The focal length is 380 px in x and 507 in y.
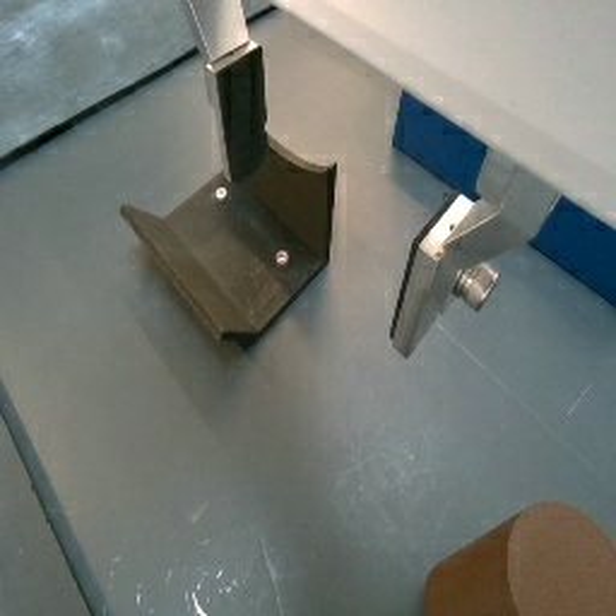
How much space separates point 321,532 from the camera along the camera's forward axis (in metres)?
0.217

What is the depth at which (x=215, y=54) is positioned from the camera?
0.123m

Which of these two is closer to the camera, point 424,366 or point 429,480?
point 429,480

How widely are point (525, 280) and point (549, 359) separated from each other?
5.4 cm

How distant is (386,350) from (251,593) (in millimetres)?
145

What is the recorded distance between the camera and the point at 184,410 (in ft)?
0.816

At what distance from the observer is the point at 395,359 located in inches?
10.47

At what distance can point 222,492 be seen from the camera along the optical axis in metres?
0.227

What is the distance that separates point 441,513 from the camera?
22.2 centimetres

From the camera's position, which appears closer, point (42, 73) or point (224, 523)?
point (224, 523)

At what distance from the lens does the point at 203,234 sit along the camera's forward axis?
1.005 feet

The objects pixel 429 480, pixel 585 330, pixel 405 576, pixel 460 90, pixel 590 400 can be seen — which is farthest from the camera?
pixel 585 330

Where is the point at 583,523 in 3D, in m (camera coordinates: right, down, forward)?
(0.096, 0.055, 0.127)

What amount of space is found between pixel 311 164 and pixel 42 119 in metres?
0.284

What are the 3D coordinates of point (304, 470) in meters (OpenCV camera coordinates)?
(0.002, 0.076, 0.233)

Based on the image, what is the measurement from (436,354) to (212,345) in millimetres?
160

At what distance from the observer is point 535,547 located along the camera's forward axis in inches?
4.85
